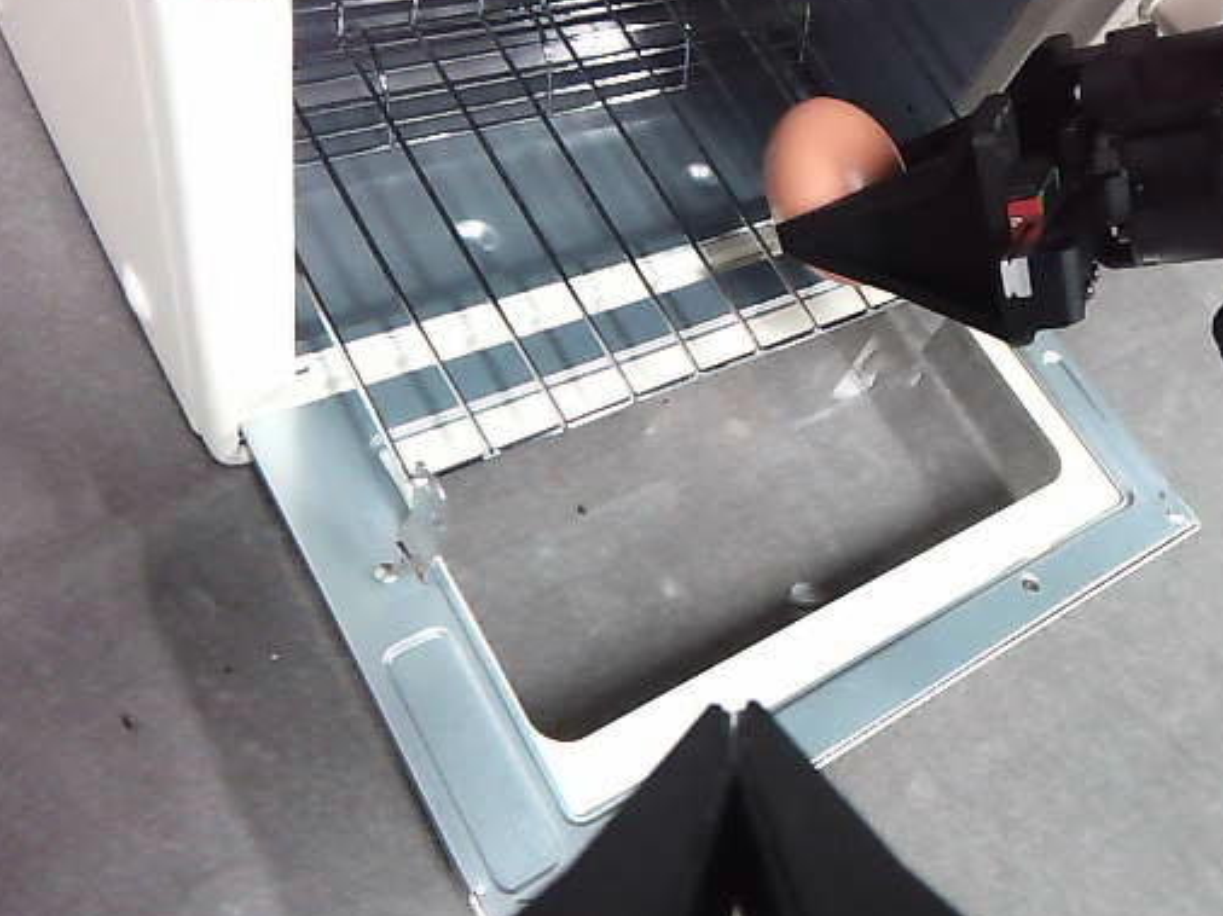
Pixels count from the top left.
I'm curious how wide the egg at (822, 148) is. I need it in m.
0.040 m
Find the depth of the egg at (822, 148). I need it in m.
0.352 m
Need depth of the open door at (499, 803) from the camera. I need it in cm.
30.8 cm
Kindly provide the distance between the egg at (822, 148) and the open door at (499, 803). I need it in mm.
222 mm
